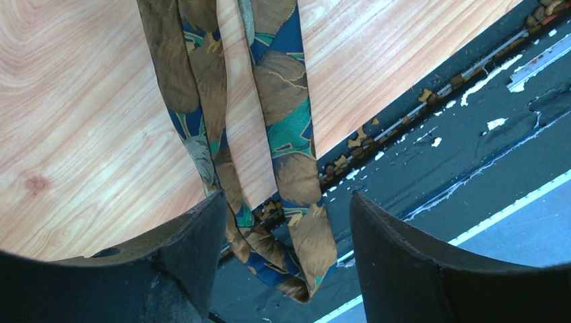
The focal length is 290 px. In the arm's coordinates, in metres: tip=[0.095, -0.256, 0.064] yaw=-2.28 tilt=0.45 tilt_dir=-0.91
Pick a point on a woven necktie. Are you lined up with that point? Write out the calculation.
Woven necktie: pixel (179, 20)
Going straight down, the gripper lands at: (281, 159)
Gap right in the image ≈ -0.049 m
Gap up in the image ≈ 0.082 m
Image right, in the arm's axes = (cos(yaw), sin(yaw)) = (cos(-2.28), sin(-2.28)) = (-0.651, -0.759)
Image up, in the arm's axes = (-sin(yaw), cos(yaw)) = (0.759, -0.651)
Move = gap right × image right + gap up × image up = -0.049 × (-0.651, -0.759) + 0.082 × (0.759, -0.651) = (0.094, -0.016) m
Goal = tip + move = (0.095, -0.256) + (0.094, -0.016) = (0.189, -0.272) m
Length of the move = √(0.094² + (-0.016)²) = 0.095 m
Lined up (within 0.02 m)? 0.095 ≥ 0.02, so no
